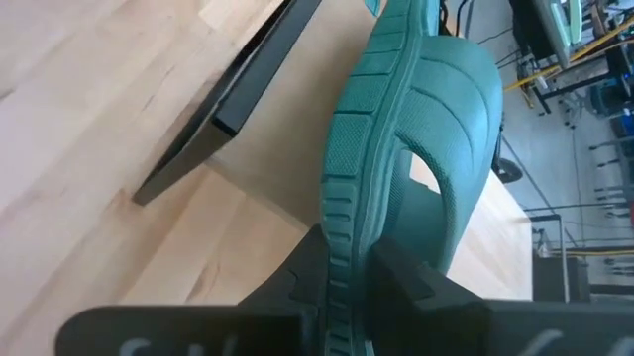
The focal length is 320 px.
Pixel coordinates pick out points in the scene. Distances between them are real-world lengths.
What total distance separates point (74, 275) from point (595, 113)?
6483 millimetres

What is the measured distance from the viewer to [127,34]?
277 mm

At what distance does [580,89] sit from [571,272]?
3.98m

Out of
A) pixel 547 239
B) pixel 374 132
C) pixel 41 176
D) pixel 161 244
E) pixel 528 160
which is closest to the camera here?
pixel 374 132

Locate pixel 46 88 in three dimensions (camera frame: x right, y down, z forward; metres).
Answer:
(-0.196, -0.067, 0.232)

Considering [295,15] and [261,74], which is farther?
[295,15]

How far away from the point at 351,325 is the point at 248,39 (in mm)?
349

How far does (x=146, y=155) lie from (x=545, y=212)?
4472 mm

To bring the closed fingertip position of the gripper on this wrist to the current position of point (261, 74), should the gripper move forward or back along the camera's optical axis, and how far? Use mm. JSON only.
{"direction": "forward", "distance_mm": 40}

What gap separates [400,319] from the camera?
2.61 inches

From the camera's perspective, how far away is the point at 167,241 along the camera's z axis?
265mm

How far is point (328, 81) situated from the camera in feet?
0.68

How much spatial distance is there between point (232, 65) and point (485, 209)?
306mm

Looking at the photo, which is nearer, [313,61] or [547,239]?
[313,61]

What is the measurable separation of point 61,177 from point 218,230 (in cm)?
12.5

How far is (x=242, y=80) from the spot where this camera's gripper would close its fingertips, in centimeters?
8.2

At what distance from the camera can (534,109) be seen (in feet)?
13.65

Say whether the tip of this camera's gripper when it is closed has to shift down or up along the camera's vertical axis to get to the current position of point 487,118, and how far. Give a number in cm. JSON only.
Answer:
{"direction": "up", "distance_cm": 4.1}

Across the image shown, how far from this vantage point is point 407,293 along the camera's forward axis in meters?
0.06

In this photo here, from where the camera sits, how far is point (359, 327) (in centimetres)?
8.8

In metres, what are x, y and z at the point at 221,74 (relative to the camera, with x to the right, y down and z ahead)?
(-0.096, -0.109, 0.329)

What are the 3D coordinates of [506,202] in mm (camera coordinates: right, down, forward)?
(225, 26, 374)

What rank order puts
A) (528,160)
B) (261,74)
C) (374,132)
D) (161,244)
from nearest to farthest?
(374,132), (261,74), (161,244), (528,160)

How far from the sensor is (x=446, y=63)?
0.11 meters

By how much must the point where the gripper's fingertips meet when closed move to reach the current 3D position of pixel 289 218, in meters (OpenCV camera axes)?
(-0.024, 0.002, 0.066)

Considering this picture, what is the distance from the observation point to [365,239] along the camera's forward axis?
0.09 metres

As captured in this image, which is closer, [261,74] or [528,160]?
[261,74]
